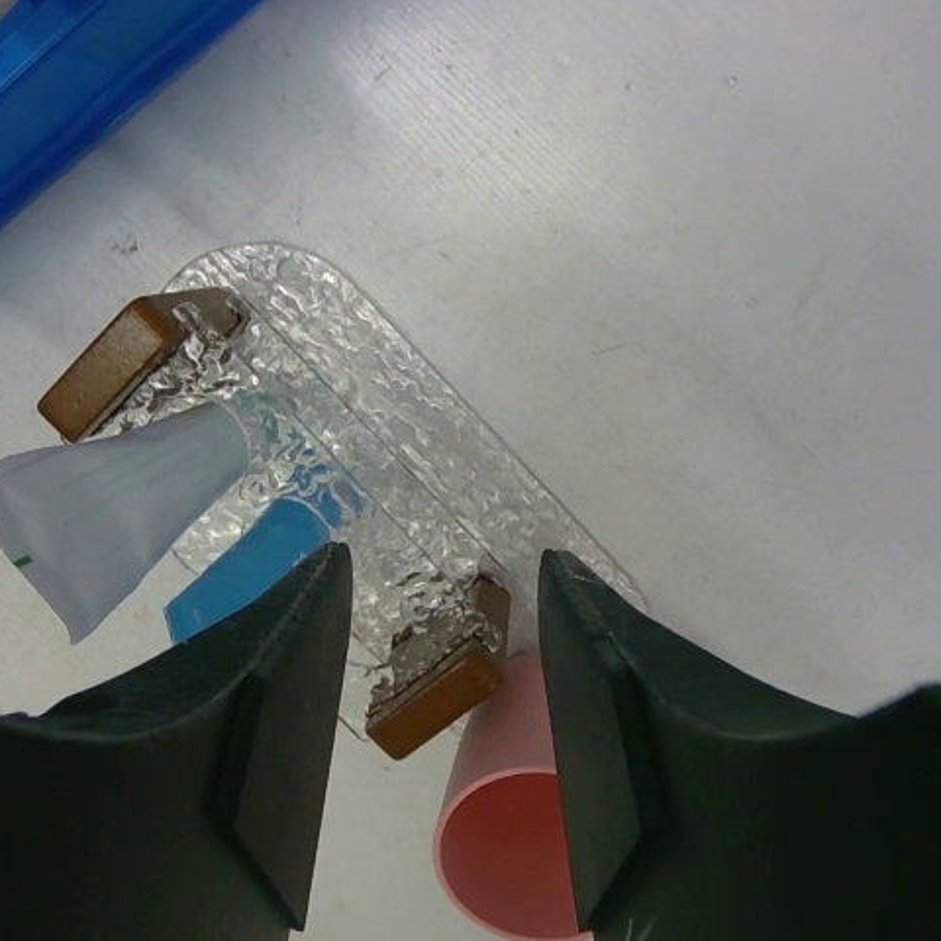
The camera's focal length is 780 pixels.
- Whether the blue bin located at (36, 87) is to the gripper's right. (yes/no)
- No
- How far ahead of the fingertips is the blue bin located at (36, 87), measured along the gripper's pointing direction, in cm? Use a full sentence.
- Along where the gripper points, the separation between its tips and the blue bin located at (36, 87) is 17.6 centimetres.
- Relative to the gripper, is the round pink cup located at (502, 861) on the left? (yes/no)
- No
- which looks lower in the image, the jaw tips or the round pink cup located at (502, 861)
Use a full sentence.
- In the image, the round pink cup located at (502, 861) appears lower than the jaw tips.
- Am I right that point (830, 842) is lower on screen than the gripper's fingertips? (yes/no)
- Yes.
